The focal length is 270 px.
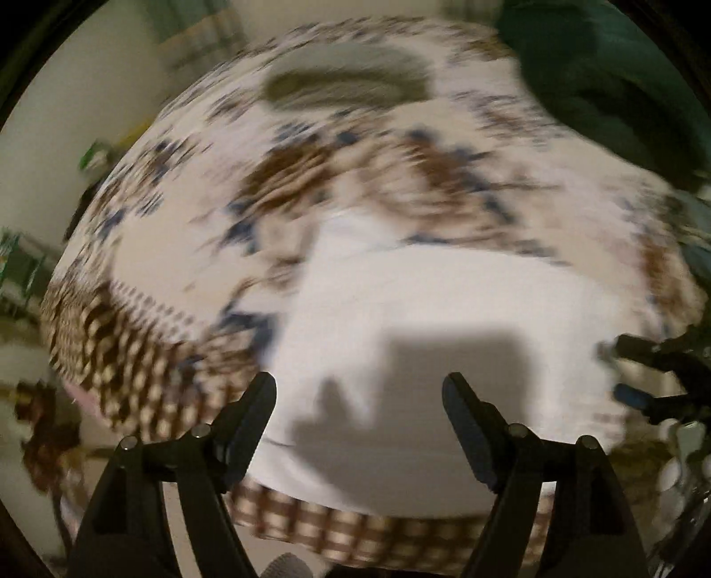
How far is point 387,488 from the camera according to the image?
179 millimetres

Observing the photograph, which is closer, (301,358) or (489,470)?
(489,470)

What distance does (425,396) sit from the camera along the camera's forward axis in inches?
8.16

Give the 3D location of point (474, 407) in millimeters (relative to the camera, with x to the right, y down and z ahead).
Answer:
(41, 37, 85)

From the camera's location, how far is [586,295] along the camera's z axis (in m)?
0.211

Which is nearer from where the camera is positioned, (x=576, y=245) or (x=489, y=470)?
(x=489, y=470)

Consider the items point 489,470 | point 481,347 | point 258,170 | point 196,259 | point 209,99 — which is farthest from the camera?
point 209,99

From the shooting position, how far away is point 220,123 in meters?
0.449

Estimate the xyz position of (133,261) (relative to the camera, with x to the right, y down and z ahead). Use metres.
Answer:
(-0.354, -0.064, 0.317)

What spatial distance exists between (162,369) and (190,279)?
11.2cm

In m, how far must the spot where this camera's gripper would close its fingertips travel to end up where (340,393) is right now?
0.093

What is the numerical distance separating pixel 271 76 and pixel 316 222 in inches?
13.19

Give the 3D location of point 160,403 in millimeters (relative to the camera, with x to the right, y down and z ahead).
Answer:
(-214, 110, 223)

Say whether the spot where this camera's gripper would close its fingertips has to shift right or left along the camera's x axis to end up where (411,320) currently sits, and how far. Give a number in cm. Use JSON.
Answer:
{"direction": "right", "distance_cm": 4.7}

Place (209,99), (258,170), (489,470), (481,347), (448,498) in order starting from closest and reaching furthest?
(489,470) < (448,498) < (481,347) < (258,170) < (209,99)

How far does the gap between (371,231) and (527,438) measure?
24.5cm

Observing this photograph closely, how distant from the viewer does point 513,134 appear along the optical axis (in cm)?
32.8

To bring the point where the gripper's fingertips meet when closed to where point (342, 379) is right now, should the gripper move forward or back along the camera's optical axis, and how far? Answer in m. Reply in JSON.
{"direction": "forward", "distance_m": 0.087}

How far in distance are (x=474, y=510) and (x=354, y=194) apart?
34.5 cm

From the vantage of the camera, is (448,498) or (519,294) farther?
(519,294)

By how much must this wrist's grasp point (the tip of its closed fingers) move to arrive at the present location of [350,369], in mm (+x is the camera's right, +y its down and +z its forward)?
(-5, 20, 90)

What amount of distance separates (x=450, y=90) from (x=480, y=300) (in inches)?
17.98

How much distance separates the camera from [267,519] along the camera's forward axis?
17.7cm

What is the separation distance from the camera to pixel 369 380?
21.5cm

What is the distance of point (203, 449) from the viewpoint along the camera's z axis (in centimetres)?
6.4

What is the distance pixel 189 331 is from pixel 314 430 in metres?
0.172

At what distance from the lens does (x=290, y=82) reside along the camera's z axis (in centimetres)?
35.3
